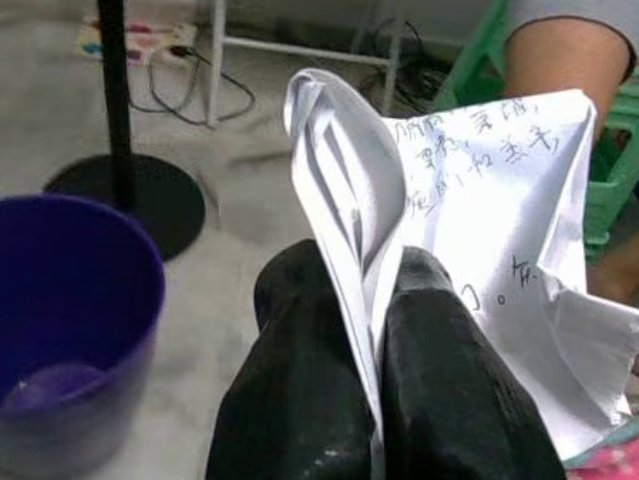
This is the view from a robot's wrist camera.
(1) Point (151, 395) and point (192, 221): which is further from the camera?
Solution: Point (192, 221)
(2) What's the straight distance from point (515, 50) over to point (377, 267) (metres)?
Solution: 0.707 metres
(3) What's the depth to point (375, 413) (metres)?
Solution: 0.060 metres
